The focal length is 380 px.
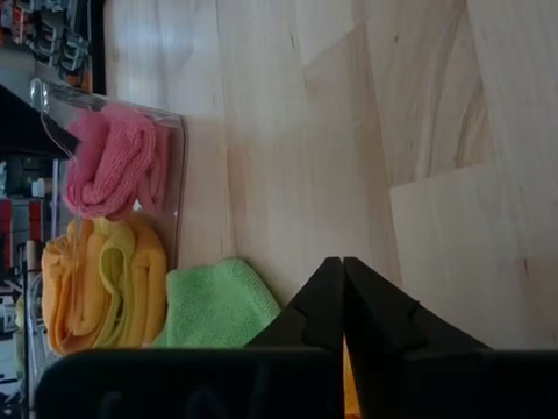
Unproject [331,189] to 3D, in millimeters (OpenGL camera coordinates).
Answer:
(27, 10, -186)

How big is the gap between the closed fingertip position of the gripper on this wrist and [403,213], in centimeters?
5.5

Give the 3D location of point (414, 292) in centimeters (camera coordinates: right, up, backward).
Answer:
(5.4, -3.3, -14.5)

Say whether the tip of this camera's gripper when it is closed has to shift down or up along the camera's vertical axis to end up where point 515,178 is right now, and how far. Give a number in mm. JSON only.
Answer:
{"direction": "up", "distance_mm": 30}

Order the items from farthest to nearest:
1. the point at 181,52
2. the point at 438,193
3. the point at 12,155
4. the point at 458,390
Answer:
the point at 181,52, the point at 12,155, the point at 438,193, the point at 458,390

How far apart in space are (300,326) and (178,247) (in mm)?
304

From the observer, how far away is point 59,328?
1.071 ft

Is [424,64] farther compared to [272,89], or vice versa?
[272,89]

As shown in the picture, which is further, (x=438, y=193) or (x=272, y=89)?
(x=272, y=89)

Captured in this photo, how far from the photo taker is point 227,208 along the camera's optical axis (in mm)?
277

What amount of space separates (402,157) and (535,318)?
75 mm

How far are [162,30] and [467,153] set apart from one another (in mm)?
370

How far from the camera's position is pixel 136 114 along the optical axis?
32.6 cm

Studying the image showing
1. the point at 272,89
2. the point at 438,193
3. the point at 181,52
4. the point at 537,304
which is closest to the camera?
the point at 537,304

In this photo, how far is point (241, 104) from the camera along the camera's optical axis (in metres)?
0.263

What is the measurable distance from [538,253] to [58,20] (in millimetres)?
3152

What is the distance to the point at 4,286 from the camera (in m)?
3.276

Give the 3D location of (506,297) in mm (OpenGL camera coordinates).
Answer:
(74, -29, -116)

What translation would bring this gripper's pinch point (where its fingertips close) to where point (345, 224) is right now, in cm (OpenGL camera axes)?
(1.2, 1.3, -6.9)

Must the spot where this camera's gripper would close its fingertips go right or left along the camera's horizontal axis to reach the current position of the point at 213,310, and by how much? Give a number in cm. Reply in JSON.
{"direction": "left", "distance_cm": 6.4}

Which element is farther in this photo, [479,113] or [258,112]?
[258,112]

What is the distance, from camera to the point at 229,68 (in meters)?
0.278

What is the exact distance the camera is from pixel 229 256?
10.73 inches

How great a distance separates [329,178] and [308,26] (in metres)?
0.086

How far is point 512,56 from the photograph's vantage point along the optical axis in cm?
11.6

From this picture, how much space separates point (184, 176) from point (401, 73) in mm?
237

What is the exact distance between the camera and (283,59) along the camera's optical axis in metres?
0.223
